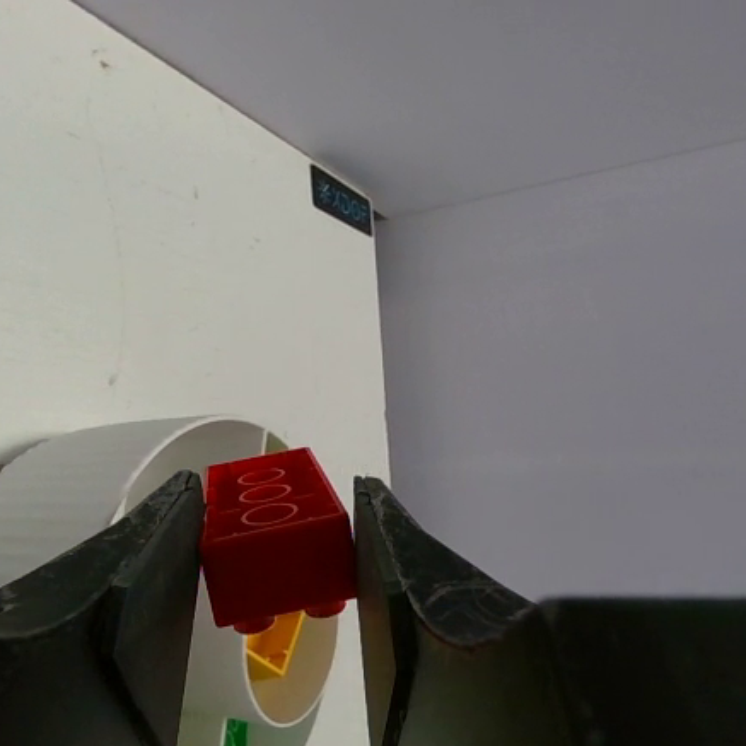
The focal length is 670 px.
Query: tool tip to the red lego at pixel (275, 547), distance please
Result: 0.9in
